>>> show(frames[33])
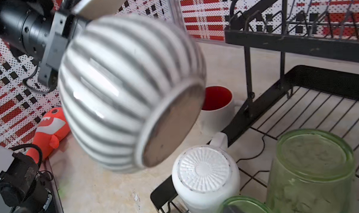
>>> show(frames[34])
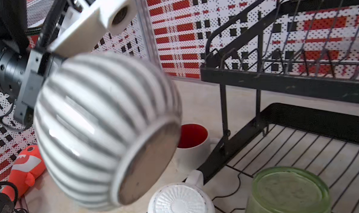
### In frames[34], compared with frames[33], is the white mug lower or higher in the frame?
Lower

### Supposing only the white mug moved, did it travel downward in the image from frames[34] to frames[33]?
No

